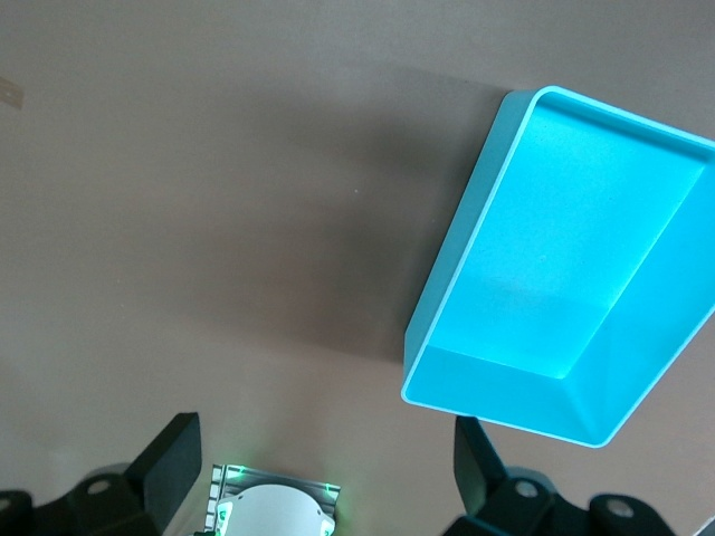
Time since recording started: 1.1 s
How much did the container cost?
The photo doesn't show a price, so I can't tell what it cost.
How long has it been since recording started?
1.1 seconds
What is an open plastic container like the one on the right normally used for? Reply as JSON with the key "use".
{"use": "holding or storing items"}
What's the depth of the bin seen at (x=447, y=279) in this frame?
Approximately 39.9 cm
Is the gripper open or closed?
The gripper is open, with its two black fingers spread apart.
